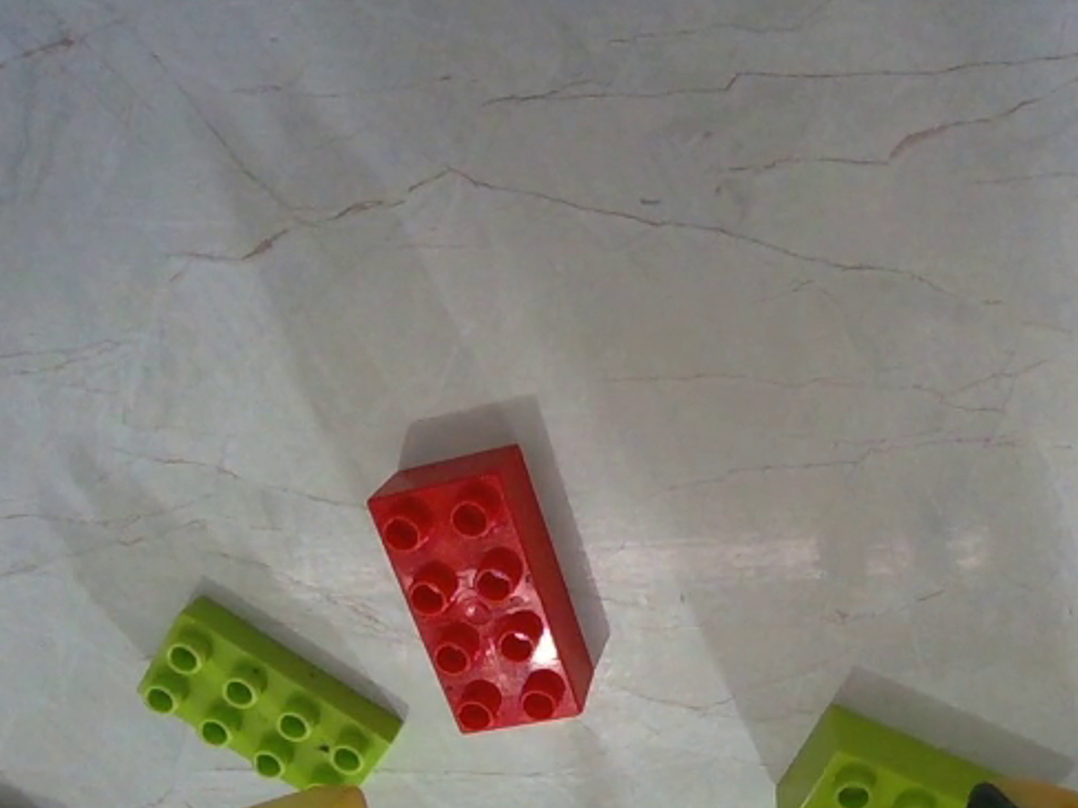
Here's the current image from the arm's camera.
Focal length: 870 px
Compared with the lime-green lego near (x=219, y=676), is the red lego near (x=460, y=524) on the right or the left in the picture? right
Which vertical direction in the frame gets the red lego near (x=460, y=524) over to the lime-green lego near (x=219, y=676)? down
